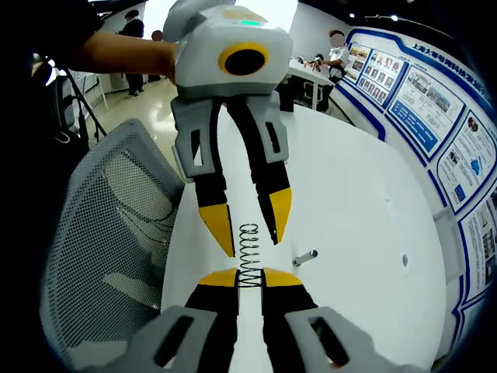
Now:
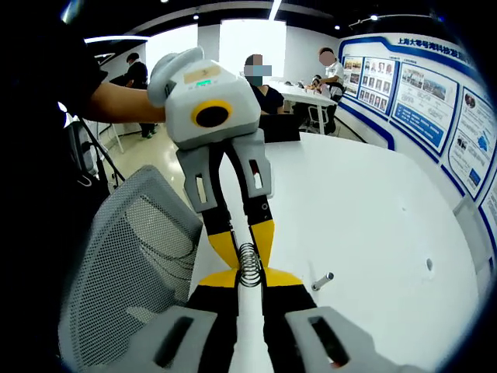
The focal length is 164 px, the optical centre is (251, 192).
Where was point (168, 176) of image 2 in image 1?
[152, 134]
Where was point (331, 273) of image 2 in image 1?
[315, 251]
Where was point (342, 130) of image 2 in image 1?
[334, 111]
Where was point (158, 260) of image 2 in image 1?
[135, 221]
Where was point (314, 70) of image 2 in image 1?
[318, 49]
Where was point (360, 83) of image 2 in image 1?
[362, 71]
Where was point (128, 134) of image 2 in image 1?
[115, 91]
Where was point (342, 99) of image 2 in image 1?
[340, 82]
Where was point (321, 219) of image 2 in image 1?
[307, 193]
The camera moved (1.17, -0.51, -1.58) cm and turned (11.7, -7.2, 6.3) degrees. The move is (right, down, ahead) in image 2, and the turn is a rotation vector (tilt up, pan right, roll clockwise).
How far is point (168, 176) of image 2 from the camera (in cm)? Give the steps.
Same point in image 1: (152, 134)
Lens distortion: too large to triangulate
Estimated depth ≈ 174.4 cm
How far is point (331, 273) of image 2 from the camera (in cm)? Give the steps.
Same point in image 1: (315, 251)
Lens distortion: too large to triangulate
Estimated depth ≈ 19.4 cm
